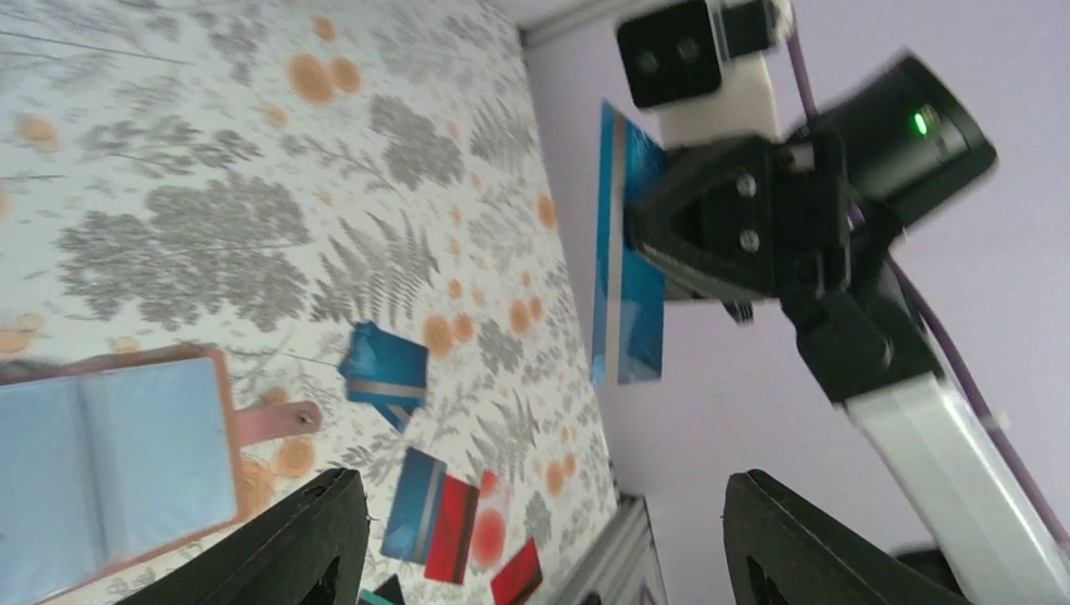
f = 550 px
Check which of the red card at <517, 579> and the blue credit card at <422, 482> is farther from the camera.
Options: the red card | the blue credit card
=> the red card
